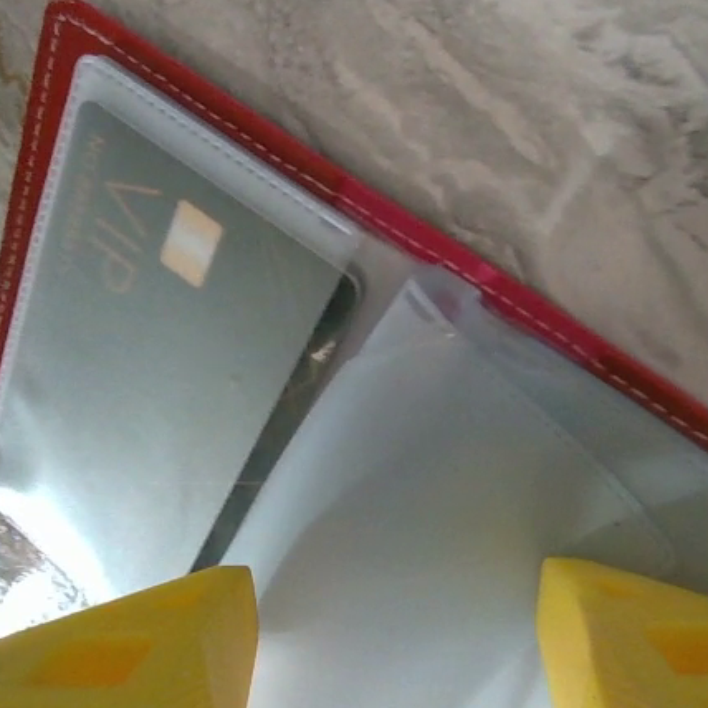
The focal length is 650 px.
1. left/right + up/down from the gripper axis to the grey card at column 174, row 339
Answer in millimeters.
40 millimeters to the left and 23 millimeters up
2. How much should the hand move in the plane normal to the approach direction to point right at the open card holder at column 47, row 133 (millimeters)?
64 millimeters to the left and 57 millimeters up
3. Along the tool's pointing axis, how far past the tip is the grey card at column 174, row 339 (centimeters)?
3.7 centimeters
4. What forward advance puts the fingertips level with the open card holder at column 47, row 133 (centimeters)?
5.4 centimeters
